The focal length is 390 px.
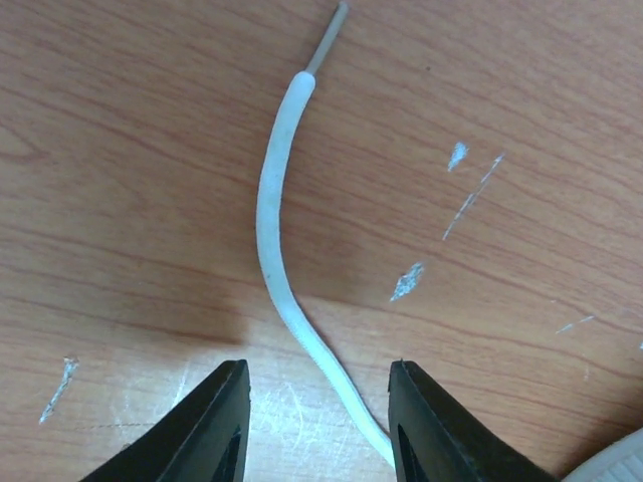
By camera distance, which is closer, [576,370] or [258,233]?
[258,233]

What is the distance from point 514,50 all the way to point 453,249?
5.8 centimetres

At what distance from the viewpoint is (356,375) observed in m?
0.120

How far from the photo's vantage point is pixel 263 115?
98mm

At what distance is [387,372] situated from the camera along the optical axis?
0.122m

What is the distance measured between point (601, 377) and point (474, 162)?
9.7cm

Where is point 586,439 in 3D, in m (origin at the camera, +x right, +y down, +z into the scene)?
(0.101, 0.074, 0.147)

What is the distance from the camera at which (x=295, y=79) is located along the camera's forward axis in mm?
97

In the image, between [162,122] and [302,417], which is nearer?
[162,122]

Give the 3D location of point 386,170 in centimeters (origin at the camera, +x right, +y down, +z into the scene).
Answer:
(1.9, -2.0, 10.8)

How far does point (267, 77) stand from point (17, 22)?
54 millimetres

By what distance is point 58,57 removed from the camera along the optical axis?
8.6 cm

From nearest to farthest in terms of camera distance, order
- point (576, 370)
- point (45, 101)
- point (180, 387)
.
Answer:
point (45, 101), point (180, 387), point (576, 370)

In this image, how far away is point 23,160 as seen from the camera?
0.089 metres

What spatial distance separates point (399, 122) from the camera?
0.347 feet

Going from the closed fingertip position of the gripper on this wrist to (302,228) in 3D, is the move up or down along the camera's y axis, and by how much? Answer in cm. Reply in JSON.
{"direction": "up", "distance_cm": 3.8}

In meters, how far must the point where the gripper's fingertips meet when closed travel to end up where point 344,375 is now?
0.023

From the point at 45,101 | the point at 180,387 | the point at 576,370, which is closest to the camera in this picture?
the point at 45,101

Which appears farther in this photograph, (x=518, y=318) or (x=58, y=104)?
(x=518, y=318)

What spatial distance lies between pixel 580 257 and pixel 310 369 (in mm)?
95

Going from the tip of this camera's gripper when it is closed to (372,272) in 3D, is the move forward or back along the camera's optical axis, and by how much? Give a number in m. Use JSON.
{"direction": "forward", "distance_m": 0.018}

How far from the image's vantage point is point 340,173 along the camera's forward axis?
0.346 feet

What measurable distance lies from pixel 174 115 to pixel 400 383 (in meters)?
0.082

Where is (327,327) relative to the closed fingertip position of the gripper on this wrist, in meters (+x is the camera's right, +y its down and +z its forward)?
(0.002, -0.010, 0.019)

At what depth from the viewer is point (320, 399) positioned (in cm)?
11.9

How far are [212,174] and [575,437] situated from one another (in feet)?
0.522

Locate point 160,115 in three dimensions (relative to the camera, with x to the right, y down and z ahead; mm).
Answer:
(-38, -30, 93)
